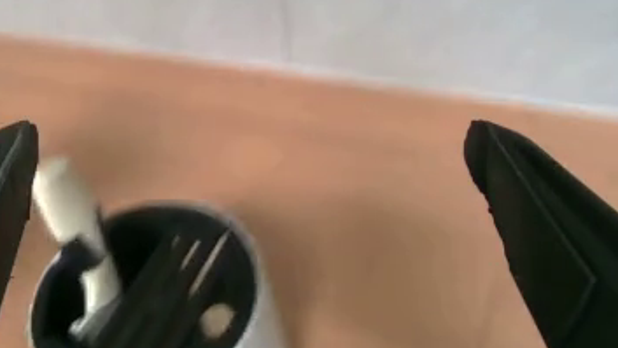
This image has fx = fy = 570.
camera-to-spot at pixel (79, 23) distance = 94 centimetres
sensor-to-spot at pixel (188, 161) distance = 75 centimetres
depth of the spot at pixel (209, 219) = 38 centimetres
how much farther the spot at pixel (168, 100) is than the spot at pixel (294, 235) = 21 centimetres
spatial distance the spot at pixel (496, 11) to the spot at pixel (294, 235) = 35 centimetres
the spot at pixel (569, 121) camera distance = 76 centimetres
the spot at pixel (496, 11) depth estimate = 69 centimetres
distance the spot at pixel (168, 100) to the spot at pixel (79, 23) = 26 centimetres
